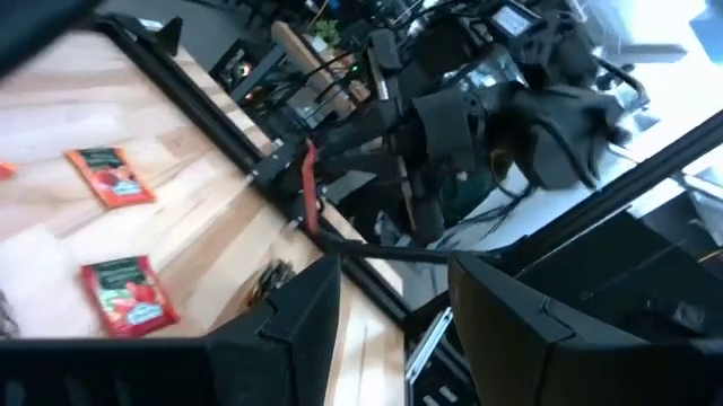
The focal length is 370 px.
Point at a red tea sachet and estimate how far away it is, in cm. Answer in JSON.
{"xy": [102, 164], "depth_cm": 39.3}
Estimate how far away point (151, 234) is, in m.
0.393
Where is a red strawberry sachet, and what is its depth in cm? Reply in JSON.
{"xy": [121, 282], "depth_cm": 32.7}
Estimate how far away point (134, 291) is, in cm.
33.1
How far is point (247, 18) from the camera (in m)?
3.717
